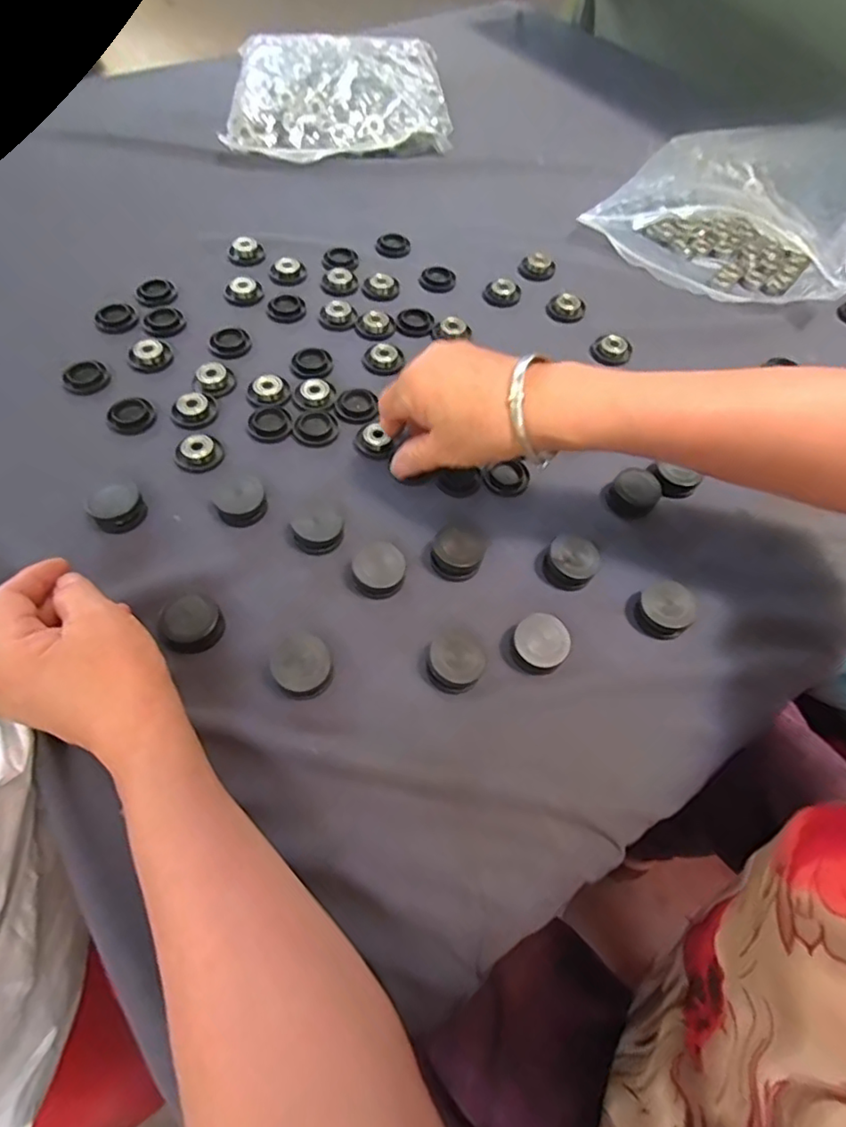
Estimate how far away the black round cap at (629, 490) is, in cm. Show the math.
Opposite edges: (613, 512), (653, 474)
Actual span ~ 3.9 cm
Apparent span = sqrt((653 - 613)**2 + (512 - 474)**2) = 55 px
Focal length ~ 600 px
Distance = focal length * actual span / apparent span = 600 * 3.9 / 55 = 42.5 cm
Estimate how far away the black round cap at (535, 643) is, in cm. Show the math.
Opposite edges: (506, 643), (571, 643)
Actual span ~ 3.9 cm
Apparent span = 571 - 506 = 65 px
Distance = focal length * actual span / apparent span = 600 * 3.9 / 65 = 36.0 cm
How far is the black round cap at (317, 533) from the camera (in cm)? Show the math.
Opposite edges: (289, 530), (344, 530)
Actual span ~ 3.6 cm
Apparent span = 344 - 289 = 55 px
Distance = focal length * actual span / apparent span = 600 * 3.6 / 55 = 39.3 cm
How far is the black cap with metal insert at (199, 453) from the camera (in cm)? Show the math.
Opposite edges: (175, 453), (224, 454)
Actual span ~ 3.5 cm
Apparent span = sqrt((224 - 175)**2 + (454 - 453)**2) = 49 px
Distance = focal length * actual span / apparent span = 600 * 3.5 / 49 = 42.9 cm
